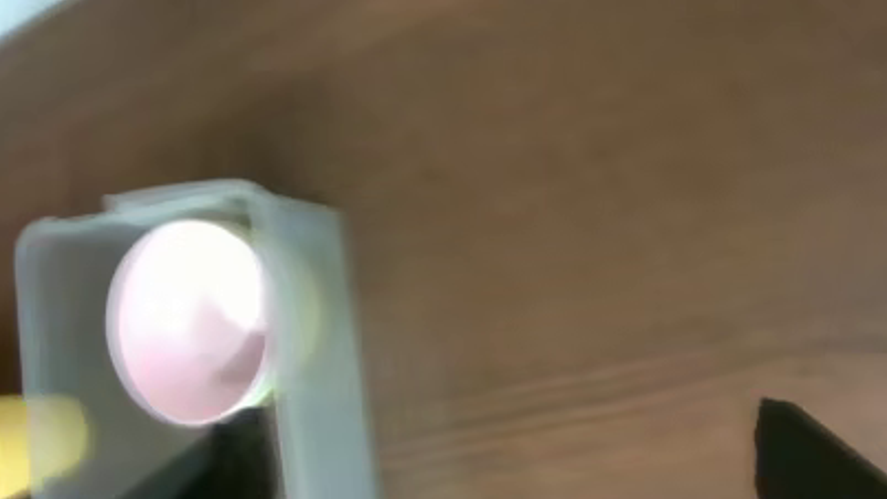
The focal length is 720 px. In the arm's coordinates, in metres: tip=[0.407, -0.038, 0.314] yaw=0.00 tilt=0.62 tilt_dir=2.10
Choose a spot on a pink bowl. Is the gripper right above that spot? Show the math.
Pink bowl: pixel (190, 336)
Spot straight below the gripper: (696, 303)
Gap right in the image ≈ -0.291 m
Gap up in the image ≈ -0.025 m
Image right, in the arm's axes = (cos(yaw), sin(yaw)) = (cos(0.00), sin(0.00)) = (1.000, 0.000)
Image up, in the arm's axes = (-sin(yaw), cos(yaw)) = (0.000, 1.000)
Move = gap right × image right + gap up × image up = -0.291 × (1.000, 0.000) + (-0.025) × (0.000, 1.000) = (-0.291, -0.025) m
Goal = tip + move = (0.407, -0.038) + (-0.291, -0.025) = (0.116, -0.063) m
Length of the move = √((-0.291)² + (-0.025)²) = 0.292 m
Lined up (within 0.02 m)? 0.292 ≥ 0.02, so no
